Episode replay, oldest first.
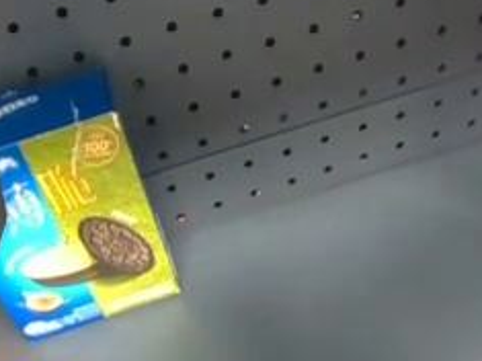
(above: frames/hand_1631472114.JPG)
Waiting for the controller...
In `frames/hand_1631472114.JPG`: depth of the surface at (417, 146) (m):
0.450
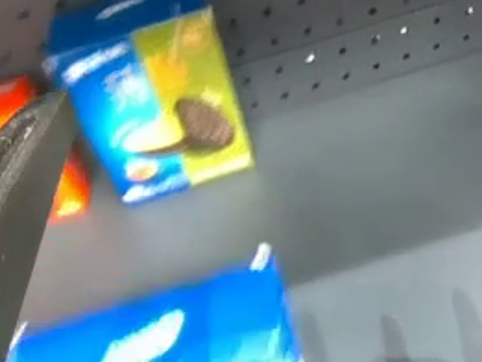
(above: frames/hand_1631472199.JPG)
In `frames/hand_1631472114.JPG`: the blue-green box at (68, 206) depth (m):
0.339
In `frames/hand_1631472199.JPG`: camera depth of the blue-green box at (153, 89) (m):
0.375
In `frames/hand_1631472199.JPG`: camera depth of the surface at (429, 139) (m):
0.435
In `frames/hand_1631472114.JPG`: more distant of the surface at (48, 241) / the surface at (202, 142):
surface at (202, 142)
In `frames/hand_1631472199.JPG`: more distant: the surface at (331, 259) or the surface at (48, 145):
surface at (331, 259)
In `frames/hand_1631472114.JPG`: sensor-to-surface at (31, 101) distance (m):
0.338
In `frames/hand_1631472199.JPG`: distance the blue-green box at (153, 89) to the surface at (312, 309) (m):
0.165
